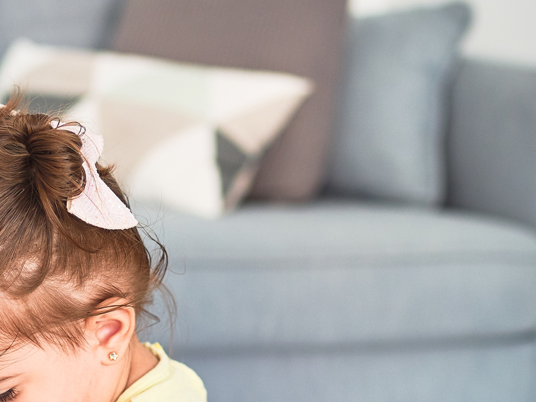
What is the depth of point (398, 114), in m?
2.50
